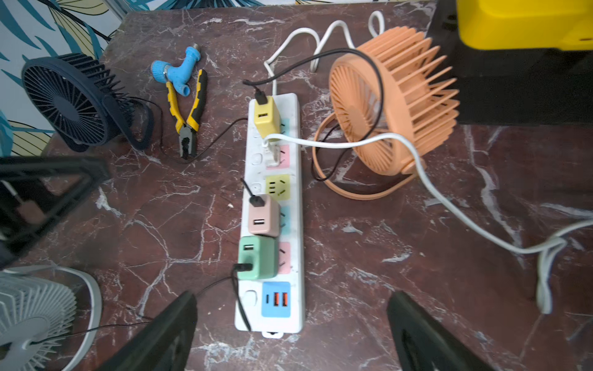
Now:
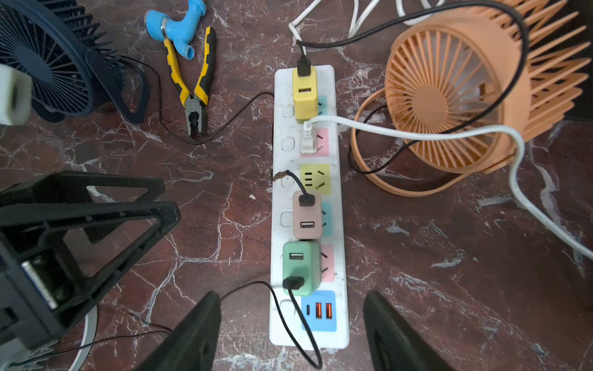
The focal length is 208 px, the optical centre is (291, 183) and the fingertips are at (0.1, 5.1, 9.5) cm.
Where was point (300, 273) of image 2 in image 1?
[250, 261]
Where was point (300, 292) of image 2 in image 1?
[249, 277]
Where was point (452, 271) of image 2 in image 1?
[401, 265]
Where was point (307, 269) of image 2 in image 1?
[256, 257]
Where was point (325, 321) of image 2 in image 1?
[281, 308]
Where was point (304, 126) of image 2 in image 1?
[262, 144]
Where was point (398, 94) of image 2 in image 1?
[342, 113]
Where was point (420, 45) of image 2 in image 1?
[340, 76]
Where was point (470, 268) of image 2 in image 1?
[417, 262]
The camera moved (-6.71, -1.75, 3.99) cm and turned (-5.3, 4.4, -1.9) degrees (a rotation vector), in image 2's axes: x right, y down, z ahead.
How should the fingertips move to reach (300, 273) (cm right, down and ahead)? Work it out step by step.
Same point in image 1: (250, 261)
Lens distortion: small
Corrected for the turn = (250, 261) rotated by (5.3, -4.4, 1.9) degrees = (232, 239)
Disparity in x = 232 - 300 = -68 px
Pixels from centre = 232 - 291 = -59 px
Depth = (focal length * move right - pixels from centre * move ahead) / disparity = (208 * (-6.71) - (-59) * 3.99) / (-68) = (-1395.68 - (-235.41)) / (-68) = -1160.27 / (-68) = 17.1 cm
Right of the camera ≈ 0.7 cm
Down from the camera ≈ 6.9 cm
From the fingertips = (right, down, depth) - fingertips = (0.7, 6.9, 17.1) - (0.1, 5.1, 9.5) = (0.6, 1.8, 7.6) cm
Would the fingertips close on that exact spot? no
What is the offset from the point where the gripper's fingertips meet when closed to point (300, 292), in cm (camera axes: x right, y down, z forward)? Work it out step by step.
Same point in image 1: (249, 277)
Lens distortion: small
Corrected for the turn = (249, 277) rotated by (5.3, -4.4, 1.9) degrees = (231, 255)
Disparity in x = 231 - 300 = -69 px
Pixels from centre = 231 - 291 = -60 px
Depth = (focal length * move right - pixels from centre * move ahead) / disparity = (208 * (-6.71) - (-60) * 3.99) / (-69) = (-1395.68 - (-239.4)) / (-69) = -1156.28 / (-69) = 16.8 cm
Right of the camera ≈ 0.7 cm
Down from the camera ≈ 8.2 cm
From the fingertips = (right, down, depth) - fingertips = (0.7, 8.2, 16.8) - (0.1, 5.1, 9.5) = (0.6, 3.1, 7.3) cm
Would the fingertips close on that exact spot? no
